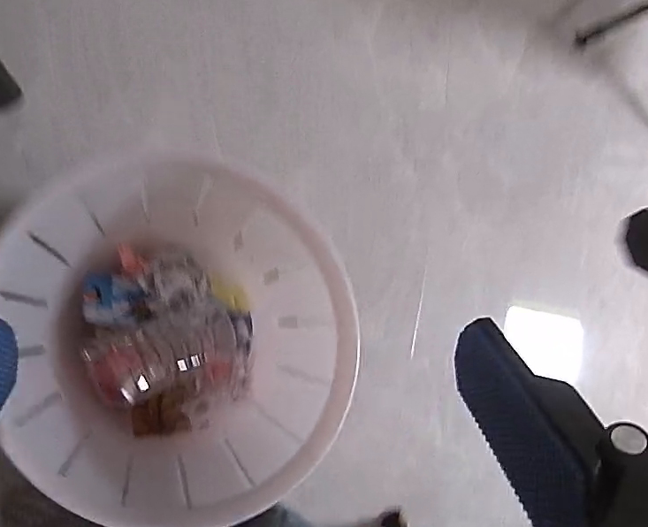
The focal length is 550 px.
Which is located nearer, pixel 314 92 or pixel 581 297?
pixel 314 92

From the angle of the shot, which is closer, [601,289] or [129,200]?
[129,200]

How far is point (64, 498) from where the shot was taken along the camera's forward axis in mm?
292

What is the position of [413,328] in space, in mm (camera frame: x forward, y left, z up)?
(965, -161, -118)

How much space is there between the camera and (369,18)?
0.997m

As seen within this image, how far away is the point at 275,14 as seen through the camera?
3.068 ft

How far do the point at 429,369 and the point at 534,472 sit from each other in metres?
0.906

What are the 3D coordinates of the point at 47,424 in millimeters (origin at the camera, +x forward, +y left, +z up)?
(336, 188, -121)

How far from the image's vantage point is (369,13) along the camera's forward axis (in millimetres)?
1000

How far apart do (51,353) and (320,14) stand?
828 mm

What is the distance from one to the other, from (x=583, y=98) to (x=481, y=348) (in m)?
1.278

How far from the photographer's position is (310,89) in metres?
0.942

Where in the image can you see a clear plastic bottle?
[171,352]

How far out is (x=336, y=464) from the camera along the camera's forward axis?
90.2 cm

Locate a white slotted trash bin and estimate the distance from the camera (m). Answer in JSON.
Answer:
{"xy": [299, 418], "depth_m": 0.442}

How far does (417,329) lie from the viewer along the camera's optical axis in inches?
38.06

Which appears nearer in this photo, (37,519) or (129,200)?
(129,200)

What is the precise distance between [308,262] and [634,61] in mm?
1339

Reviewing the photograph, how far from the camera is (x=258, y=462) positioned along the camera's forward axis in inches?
16.83
